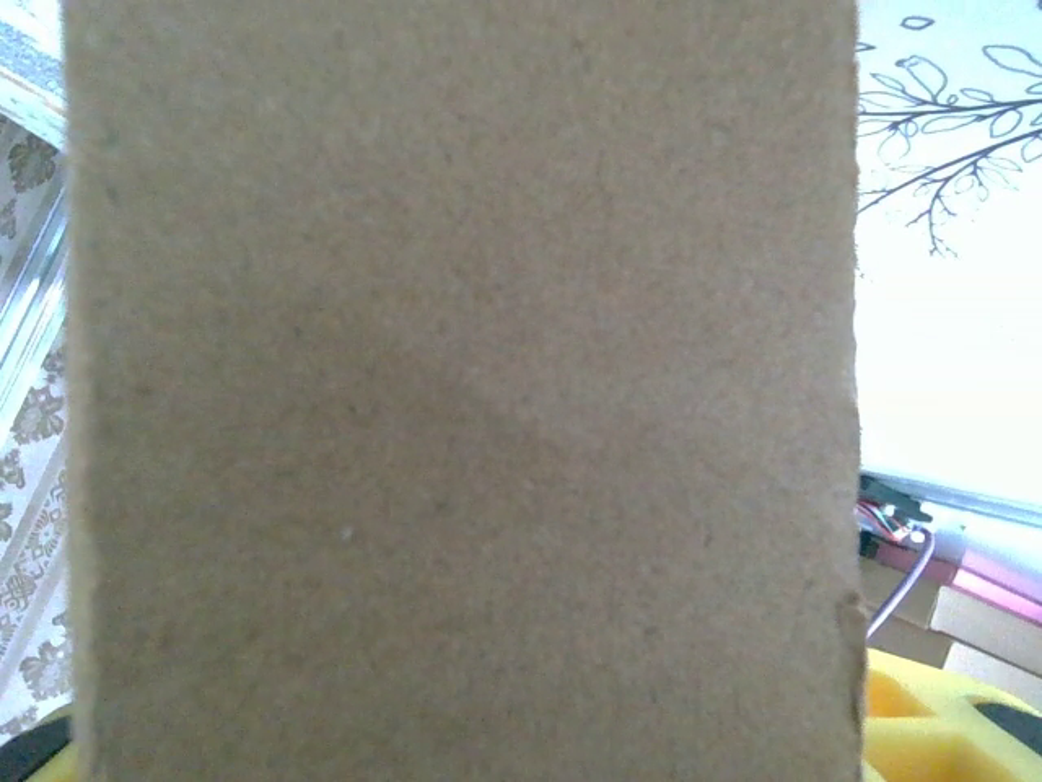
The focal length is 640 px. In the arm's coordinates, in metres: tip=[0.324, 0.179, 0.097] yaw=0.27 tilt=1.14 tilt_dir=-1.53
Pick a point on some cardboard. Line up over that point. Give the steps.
Cardboard: pixel (466, 391)
Where the gripper would land: (787, 96)
Offset right in the picture ≈ -0.020 m
Offset up in the picture ≈ 0.041 m, ignoring height (the point only appears below the landing spot because of the viewpoint)
Picture right, in the arm's axes = (cos(yaw), sin(yaw)) = (cos(0.27), sin(0.27)) = (0.964, 0.267)
Picture up, in the arm's axes = (-sin(yaw), cos(yaw)) = (-0.267, 0.964)
Move = offset right × picture right + offset up × picture up = -0.020 × (0.964, 0.267) + 0.041 × (-0.267, 0.964) = (-0.030, 0.034) m
New position = tip + move = (0.324, 0.179) + (-0.030, 0.034) = (0.294, 0.213) m
Length of the move = √((-0.030)² + 0.034²) = 0.045 m
Lined up before the move (within 0.02 m)? 0.045 ≥ 0.02, so no
